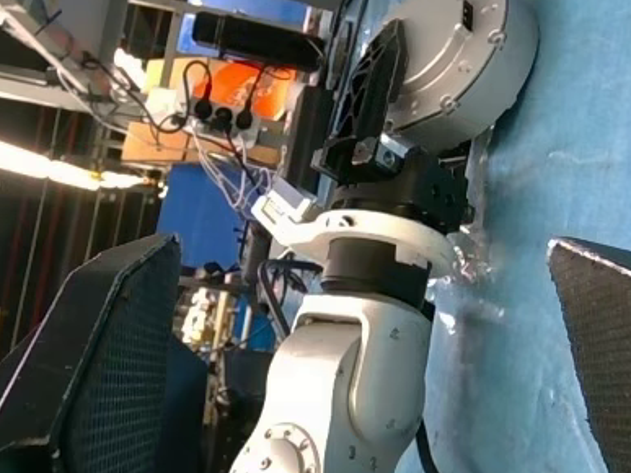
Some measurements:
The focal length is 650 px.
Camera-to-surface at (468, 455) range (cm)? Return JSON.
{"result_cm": 27.5}

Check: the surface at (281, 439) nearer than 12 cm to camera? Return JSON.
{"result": false}

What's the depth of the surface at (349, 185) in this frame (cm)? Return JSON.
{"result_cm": 30.2}

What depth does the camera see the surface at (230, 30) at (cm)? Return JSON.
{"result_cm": 109.2}

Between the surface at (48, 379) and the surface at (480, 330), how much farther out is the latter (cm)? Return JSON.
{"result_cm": 22.1}

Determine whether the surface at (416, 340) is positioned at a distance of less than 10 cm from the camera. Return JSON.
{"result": false}

